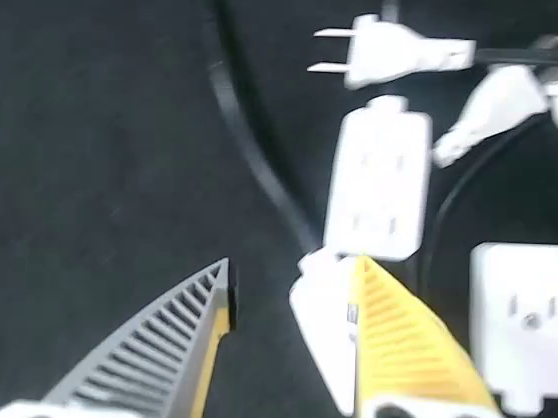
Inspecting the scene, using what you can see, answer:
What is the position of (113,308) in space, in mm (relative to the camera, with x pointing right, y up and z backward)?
(-69, -41, -187)

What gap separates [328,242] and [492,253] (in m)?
0.056

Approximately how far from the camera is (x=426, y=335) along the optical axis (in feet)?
0.309

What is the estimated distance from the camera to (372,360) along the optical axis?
0.092 metres

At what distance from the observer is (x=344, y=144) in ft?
0.543

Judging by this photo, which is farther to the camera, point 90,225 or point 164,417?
point 90,225

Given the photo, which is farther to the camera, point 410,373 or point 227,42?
point 227,42

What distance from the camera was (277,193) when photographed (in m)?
0.183

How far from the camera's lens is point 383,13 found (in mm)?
181

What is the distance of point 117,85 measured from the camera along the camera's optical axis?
19.1 cm

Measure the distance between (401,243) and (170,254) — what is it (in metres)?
0.091

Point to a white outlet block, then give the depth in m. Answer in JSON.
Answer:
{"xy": [379, 182], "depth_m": 0.163}

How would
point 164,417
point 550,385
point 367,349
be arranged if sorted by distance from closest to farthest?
point 164,417 < point 367,349 < point 550,385

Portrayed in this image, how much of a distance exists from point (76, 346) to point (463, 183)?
17.1 centimetres

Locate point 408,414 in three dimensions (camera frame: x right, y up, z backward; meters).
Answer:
(0.021, -0.033, -0.074)

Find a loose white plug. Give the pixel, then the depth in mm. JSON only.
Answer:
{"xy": [388, 53], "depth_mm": 169}

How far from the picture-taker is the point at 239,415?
0.186m

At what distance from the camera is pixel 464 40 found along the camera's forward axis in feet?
0.585

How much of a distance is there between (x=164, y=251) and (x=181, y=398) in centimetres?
10.7
